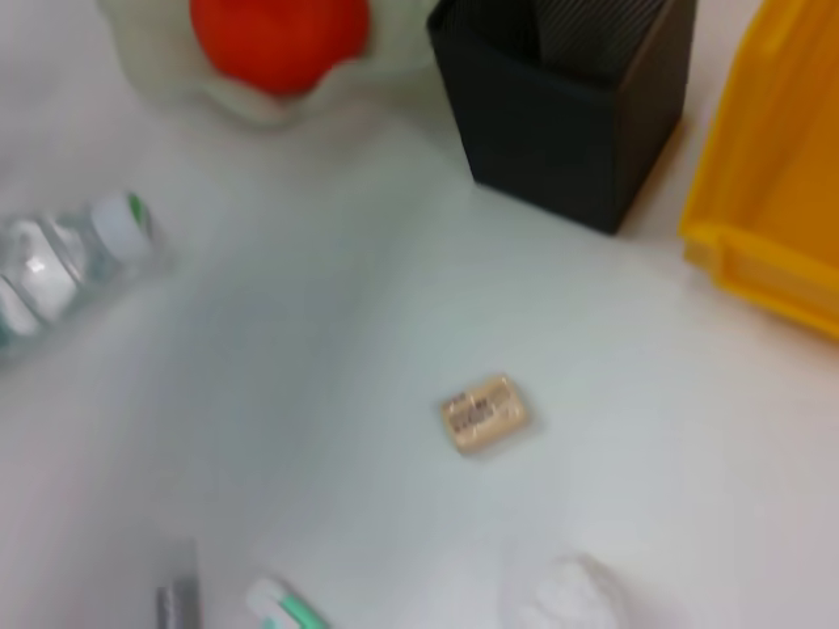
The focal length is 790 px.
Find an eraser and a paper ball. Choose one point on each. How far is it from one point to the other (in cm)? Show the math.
Eraser: pixel (484, 414), depth ≈ 31.7 cm
Paper ball: pixel (565, 598), depth ≈ 28.9 cm
Offset in the image plane ≈ 6.8 cm
Depth offset = 31.7 − 28.9 = 2.8 cm
Total distance = √(offset in the image plane² + depth offset²) = √(6.8² + 2.8²) = 7.4 cm
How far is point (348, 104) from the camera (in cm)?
40.4
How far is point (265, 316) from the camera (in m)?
0.37
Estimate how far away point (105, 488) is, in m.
0.36
